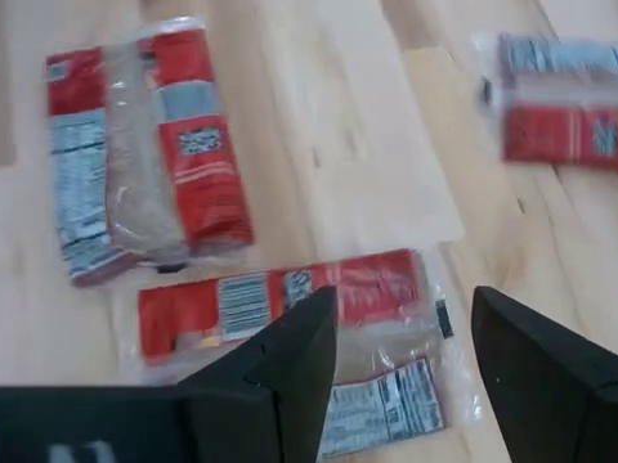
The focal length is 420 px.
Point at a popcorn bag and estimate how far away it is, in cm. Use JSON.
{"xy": [159, 174], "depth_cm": 24.6}
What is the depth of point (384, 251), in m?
0.263
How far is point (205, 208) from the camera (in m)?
0.242
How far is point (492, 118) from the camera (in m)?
0.299
